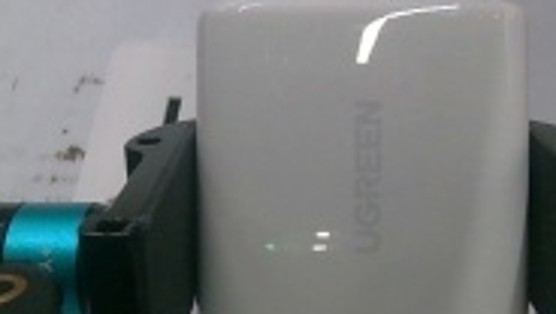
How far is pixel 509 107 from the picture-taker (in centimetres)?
9.3

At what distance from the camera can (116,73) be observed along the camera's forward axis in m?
0.247

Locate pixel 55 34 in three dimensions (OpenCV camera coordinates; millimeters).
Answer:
(-98, -54, 294)

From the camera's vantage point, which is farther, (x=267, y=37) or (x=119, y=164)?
(x=119, y=164)

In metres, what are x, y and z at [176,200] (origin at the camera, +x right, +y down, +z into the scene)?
(-0.013, 0.006, 0.088)

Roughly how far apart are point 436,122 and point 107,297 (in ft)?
0.163

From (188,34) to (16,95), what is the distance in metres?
0.079

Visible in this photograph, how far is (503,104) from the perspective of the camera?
9.2cm

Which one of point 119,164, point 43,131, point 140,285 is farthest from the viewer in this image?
point 43,131

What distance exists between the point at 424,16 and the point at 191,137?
0.038 metres

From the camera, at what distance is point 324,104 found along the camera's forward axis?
0.092m

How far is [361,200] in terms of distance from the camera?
0.092 m

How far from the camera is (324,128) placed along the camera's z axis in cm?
9.2

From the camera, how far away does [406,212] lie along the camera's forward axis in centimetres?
9.2

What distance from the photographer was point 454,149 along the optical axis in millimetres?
92

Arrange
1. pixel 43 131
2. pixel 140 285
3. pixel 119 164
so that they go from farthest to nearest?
1. pixel 43 131
2. pixel 119 164
3. pixel 140 285

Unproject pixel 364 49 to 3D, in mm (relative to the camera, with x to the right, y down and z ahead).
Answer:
(12, -15, 92)

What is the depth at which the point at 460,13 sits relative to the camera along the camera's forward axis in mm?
91

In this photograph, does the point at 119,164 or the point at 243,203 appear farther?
the point at 119,164

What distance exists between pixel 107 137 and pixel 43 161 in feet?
0.162
